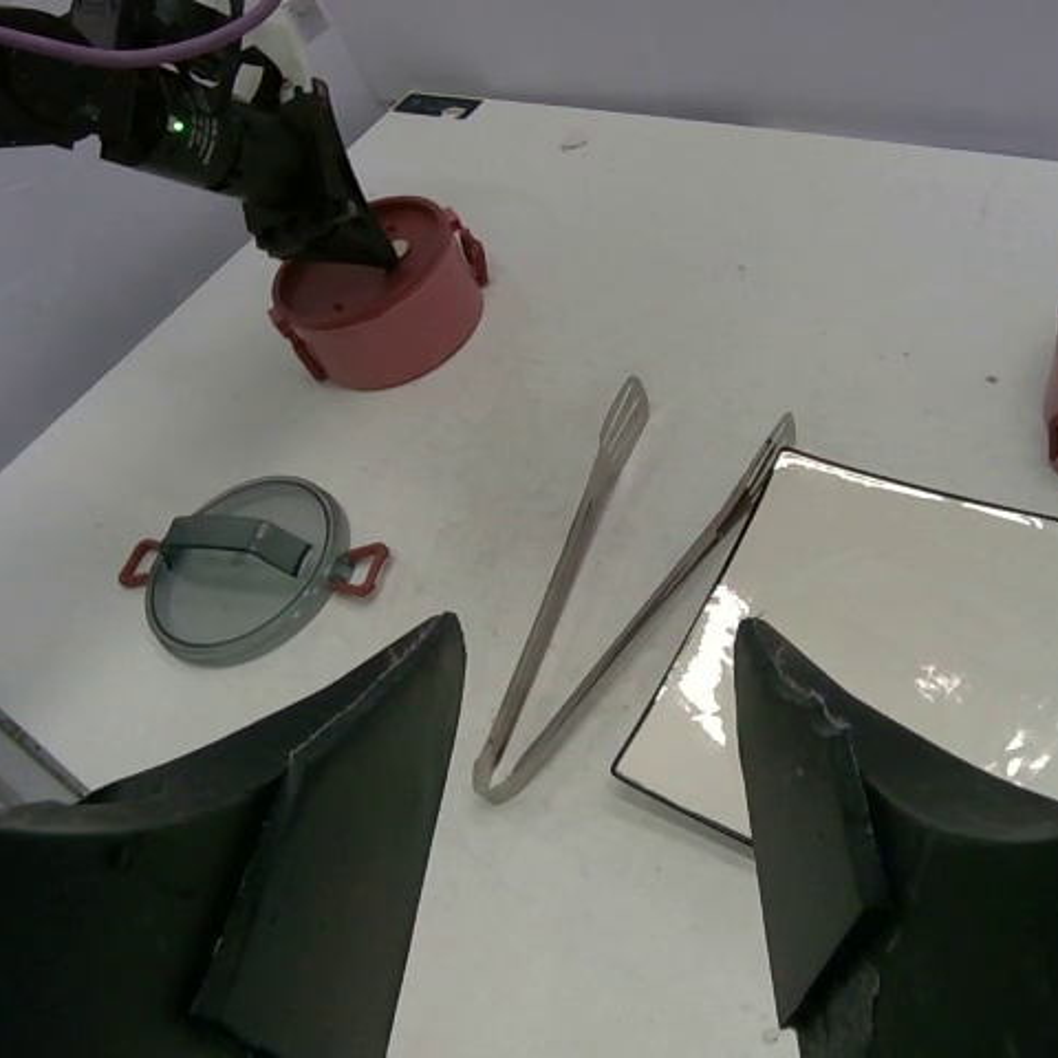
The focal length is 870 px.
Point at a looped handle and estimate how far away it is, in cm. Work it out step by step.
Location: (380, 552)
Endpoints: (349, 596), (370, 545)
Size in pixels = √((370 - 349)² + (596 - 545)²) = 55 px
Physical size ≈ 3.6 cm
Distance = focal length × physical size / size in pixels = 870 × 3.6 / 55 = 56.9 cm
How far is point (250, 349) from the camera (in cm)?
74.2
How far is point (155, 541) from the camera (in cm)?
62.9
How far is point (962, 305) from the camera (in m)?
0.564
